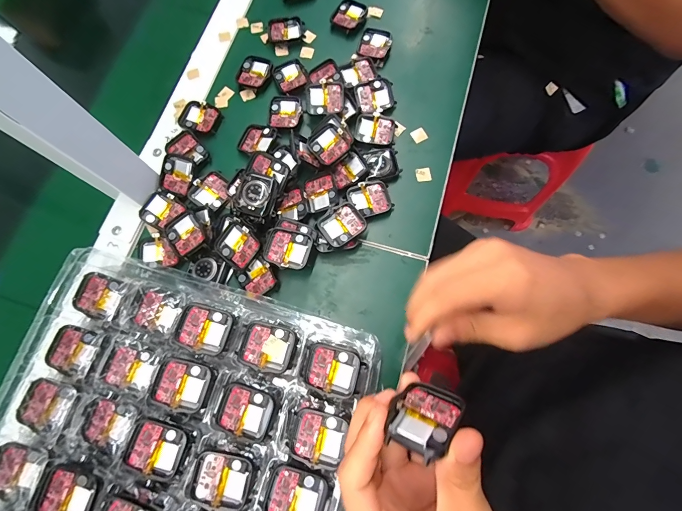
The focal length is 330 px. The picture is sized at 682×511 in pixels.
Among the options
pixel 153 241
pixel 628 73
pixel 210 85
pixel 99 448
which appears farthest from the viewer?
pixel 628 73

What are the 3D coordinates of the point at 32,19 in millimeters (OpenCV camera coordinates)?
(-777, -595, 837)

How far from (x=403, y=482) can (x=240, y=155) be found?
1.138 ft

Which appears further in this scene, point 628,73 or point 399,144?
point 628,73

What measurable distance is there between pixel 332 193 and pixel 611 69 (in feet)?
1.778

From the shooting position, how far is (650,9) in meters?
0.370

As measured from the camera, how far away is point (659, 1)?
0.358 meters

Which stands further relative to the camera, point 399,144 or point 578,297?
point 399,144

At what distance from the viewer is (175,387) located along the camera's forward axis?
26.9 centimetres

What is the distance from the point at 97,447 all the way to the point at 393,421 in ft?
0.817

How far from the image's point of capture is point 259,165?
339 mm

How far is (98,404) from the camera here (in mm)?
277

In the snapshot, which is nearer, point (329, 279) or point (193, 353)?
point (193, 353)

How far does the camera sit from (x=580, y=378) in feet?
0.995

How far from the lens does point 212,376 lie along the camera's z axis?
0.906 ft

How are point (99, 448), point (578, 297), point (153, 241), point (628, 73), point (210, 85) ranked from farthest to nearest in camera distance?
1. point (628, 73)
2. point (210, 85)
3. point (153, 241)
4. point (99, 448)
5. point (578, 297)

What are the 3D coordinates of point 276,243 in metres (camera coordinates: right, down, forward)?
(-0.062, -0.011, 0.321)

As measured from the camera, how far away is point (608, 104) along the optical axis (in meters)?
0.556

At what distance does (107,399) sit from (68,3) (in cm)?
109.9

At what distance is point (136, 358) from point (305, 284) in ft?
0.530

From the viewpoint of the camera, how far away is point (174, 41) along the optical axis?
16.58 inches

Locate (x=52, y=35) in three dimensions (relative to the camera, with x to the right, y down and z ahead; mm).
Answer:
(-760, -580, 878)

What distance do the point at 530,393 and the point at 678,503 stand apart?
0.400 ft
